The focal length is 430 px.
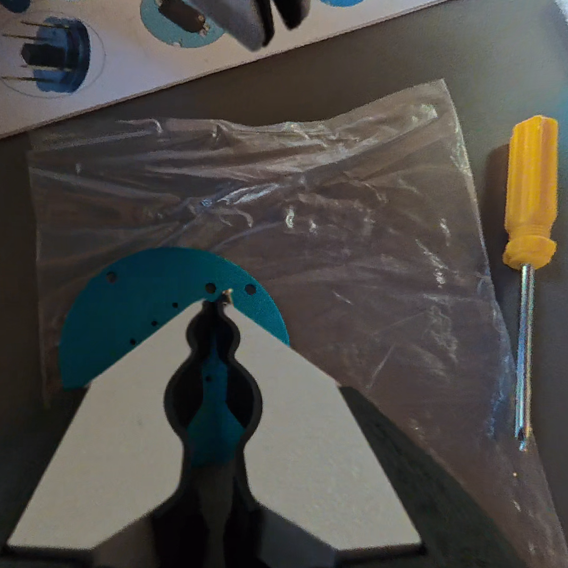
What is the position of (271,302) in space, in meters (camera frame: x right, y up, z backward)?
(-0.006, -0.009, -0.158)

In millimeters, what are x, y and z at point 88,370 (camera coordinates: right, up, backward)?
(-66, -30, -133)

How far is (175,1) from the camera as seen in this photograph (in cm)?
21.3

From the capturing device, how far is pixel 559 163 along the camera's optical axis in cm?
23.0

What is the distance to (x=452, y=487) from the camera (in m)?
0.07

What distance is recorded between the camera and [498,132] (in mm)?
229

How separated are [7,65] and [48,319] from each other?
11.3 cm

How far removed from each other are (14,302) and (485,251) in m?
0.18

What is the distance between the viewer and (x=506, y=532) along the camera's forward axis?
5.97 inches

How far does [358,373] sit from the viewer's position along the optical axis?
162 mm

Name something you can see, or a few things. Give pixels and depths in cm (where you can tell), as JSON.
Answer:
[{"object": "clear plastic bag", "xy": [316, 216]}, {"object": "small screw", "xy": [227, 294]}, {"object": "teal round disc", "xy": [150, 299], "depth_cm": 14.9}]

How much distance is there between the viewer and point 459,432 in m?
0.16

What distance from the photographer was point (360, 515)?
0.217 ft
